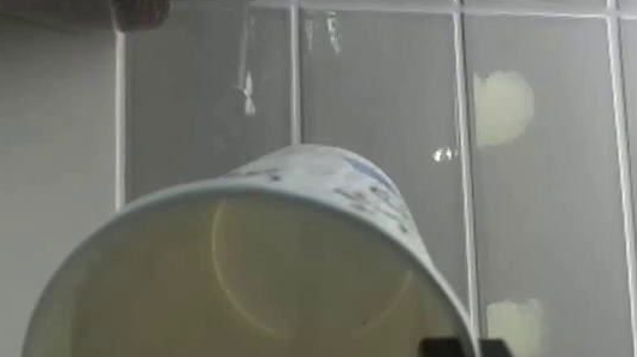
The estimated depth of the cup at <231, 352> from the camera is 22 cm.
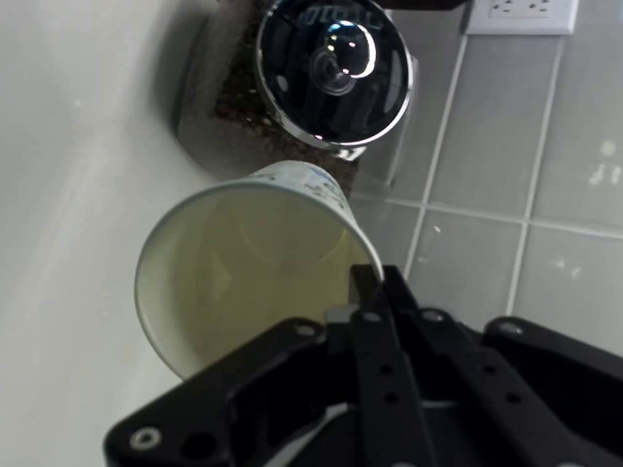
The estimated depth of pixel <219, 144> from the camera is 41 cm.
